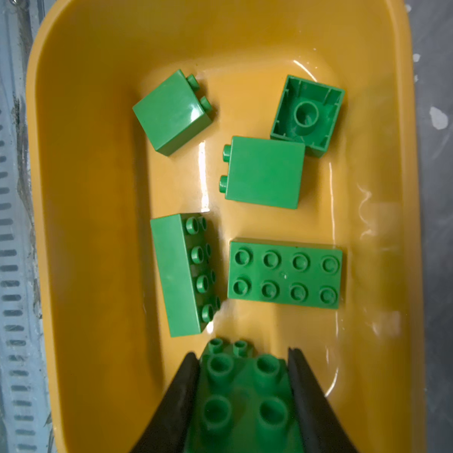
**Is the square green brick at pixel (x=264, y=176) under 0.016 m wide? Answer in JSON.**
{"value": false}

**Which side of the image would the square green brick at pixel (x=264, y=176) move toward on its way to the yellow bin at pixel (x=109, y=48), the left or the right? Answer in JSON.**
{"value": "left"}

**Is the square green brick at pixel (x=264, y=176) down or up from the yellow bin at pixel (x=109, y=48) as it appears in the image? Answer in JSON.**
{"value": "down"}

